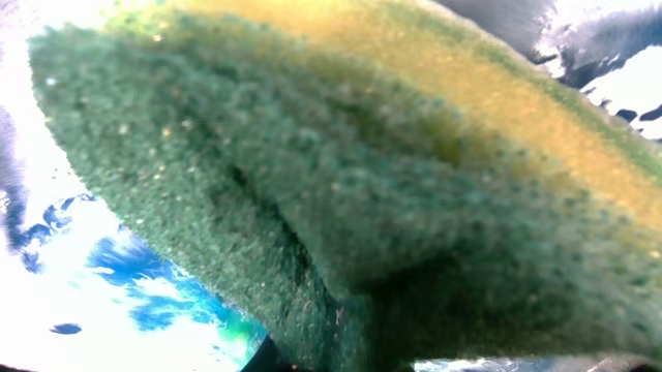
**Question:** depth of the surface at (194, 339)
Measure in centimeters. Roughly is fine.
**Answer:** Somewhere near 11 cm.

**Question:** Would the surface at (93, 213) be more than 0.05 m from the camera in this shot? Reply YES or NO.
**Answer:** YES.

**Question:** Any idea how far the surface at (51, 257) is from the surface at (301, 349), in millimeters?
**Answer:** Estimated: 77 mm.

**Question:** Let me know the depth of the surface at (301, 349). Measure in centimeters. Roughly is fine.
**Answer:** It's about 6 cm away.

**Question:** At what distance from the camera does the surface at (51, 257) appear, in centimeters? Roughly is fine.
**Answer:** It's roughly 9 cm from the lens.

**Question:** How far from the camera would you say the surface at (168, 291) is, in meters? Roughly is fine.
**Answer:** The surface at (168, 291) sits about 0.10 m away.

